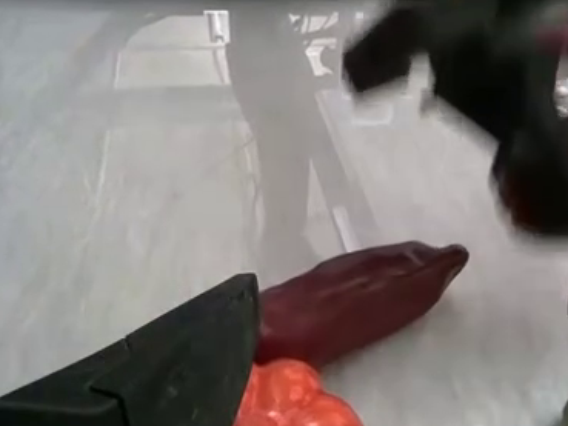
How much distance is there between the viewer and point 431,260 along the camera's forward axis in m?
0.242

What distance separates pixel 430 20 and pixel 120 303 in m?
0.201

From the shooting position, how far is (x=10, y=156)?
14.16 inches

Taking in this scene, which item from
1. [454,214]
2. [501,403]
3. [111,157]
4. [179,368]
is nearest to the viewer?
[179,368]

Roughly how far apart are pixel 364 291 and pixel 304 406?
0.075 metres

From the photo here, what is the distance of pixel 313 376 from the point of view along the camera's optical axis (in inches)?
6.98

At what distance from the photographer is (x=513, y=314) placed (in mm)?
251

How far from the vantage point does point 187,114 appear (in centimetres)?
40.1

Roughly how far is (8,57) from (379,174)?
336mm

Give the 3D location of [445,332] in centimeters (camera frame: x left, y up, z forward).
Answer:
(-8.3, -6.2, 24.5)

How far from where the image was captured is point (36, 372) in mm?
240

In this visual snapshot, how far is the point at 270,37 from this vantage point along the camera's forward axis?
50.8 cm

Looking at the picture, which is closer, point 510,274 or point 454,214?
point 510,274

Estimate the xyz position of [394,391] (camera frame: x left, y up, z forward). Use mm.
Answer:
(-51, -82, 223)

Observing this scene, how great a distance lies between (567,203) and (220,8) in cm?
47.6

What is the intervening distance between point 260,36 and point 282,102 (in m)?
0.132

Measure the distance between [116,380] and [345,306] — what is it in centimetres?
16.4

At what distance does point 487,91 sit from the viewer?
175 millimetres

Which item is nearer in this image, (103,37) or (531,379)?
(531,379)

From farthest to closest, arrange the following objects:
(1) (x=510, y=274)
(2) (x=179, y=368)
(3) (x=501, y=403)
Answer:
(1) (x=510, y=274) > (3) (x=501, y=403) > (2) (x=179, y=368)

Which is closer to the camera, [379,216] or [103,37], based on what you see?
[379,216]

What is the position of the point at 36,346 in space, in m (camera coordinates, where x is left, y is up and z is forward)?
(0.112, -0.062, 0.250)

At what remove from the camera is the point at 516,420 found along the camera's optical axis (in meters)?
0.208
